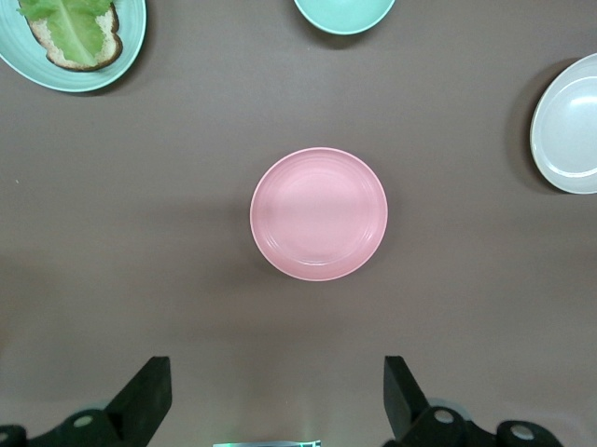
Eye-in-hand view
The width across the pink plate at (318, 205) works out to 7.7in.
The segment joining the pink plate at (318, 205) and the light blue plate at (21, 51) has a length of 16.8in.
